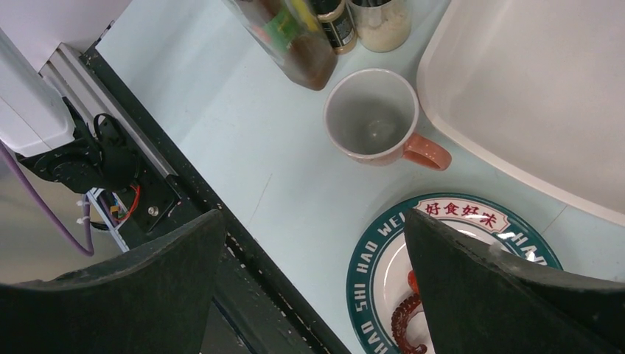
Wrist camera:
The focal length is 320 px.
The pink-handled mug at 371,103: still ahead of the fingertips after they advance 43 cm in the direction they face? no
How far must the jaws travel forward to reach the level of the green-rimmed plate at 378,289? 4.0 cm
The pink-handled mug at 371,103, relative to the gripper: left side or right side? right
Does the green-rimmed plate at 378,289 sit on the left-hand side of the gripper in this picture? no
